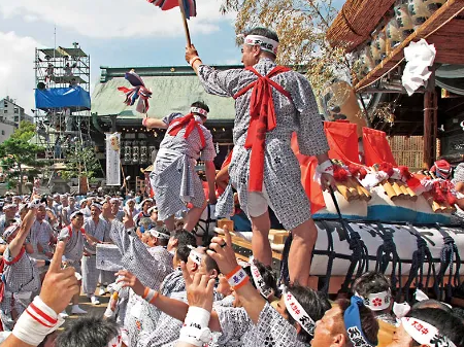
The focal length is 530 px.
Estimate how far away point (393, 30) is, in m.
6.797
